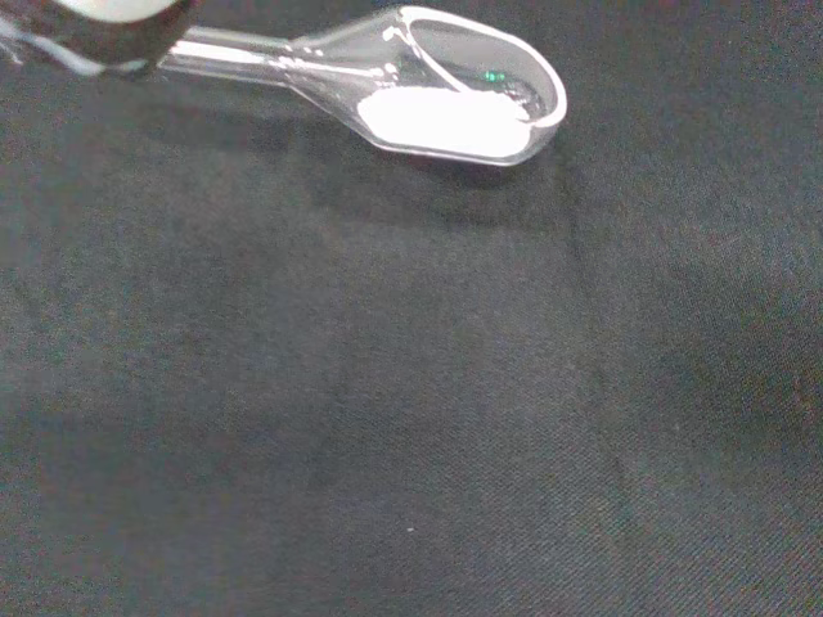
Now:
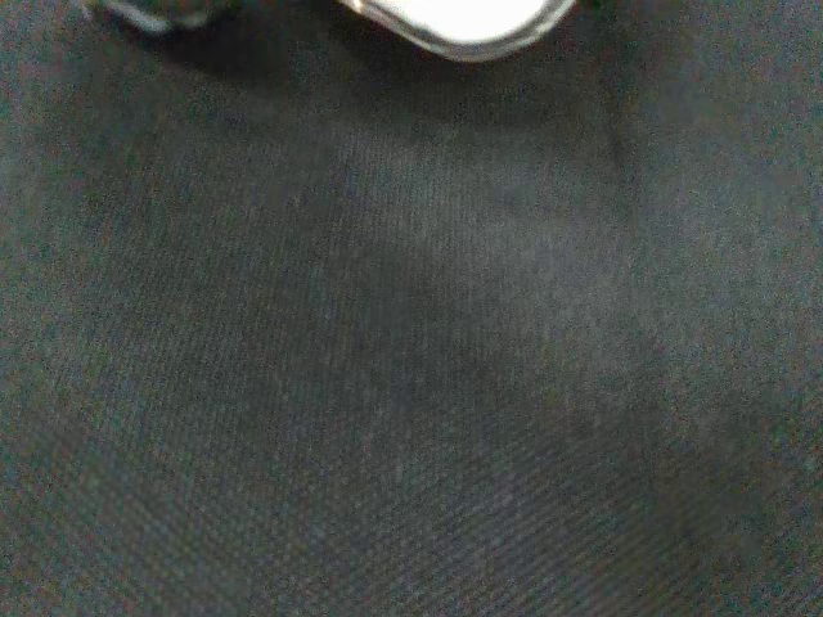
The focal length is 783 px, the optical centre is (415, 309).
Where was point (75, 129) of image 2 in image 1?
[282, 267]
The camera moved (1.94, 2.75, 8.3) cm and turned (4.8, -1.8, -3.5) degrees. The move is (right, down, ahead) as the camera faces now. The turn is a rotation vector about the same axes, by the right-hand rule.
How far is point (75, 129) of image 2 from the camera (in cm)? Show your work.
Same point in image 1: (282, 267)
Lens distortion: small
Corrected for the turn = (282, 267) rotated by (-4.8, 1.8, 3.5) degrees = (308, 325)
Shift in x = 308 - 75 = 233 px
Pixels from centre = 308 - 415 = -107 px
Depth = (focal length * move right - pixels from centre * move ahead) / shift = (783 * 1.94 - (-107) * 8.3) / 233 = (1519.02 - (-888.1)) / 233 = 2407.12 / 233 = 10.3 cm
